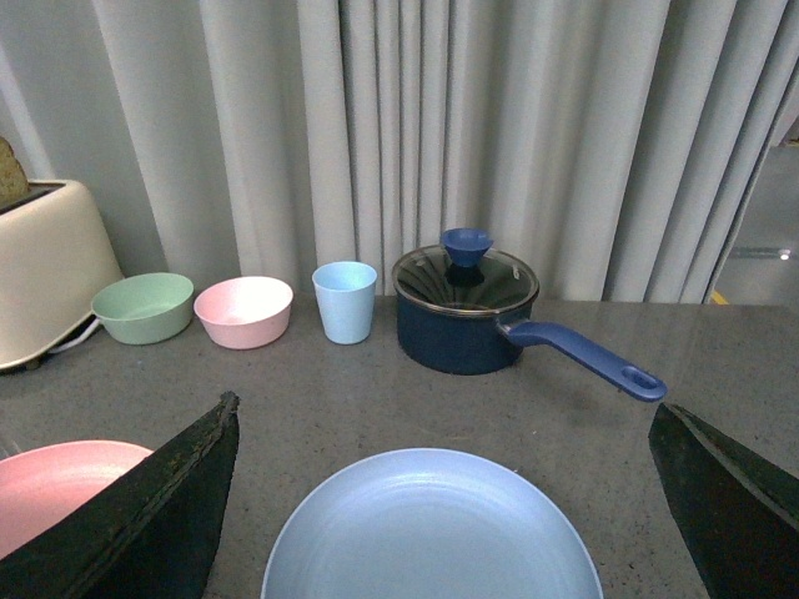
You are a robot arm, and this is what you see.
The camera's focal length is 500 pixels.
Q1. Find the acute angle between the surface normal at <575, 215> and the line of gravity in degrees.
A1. 88°

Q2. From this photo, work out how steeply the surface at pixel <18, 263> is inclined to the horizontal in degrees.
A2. 87°

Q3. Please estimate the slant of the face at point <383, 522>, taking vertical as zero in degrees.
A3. 79°

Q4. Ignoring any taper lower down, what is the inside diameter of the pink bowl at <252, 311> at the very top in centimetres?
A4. 11 cm

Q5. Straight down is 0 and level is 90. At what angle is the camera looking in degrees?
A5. 61°

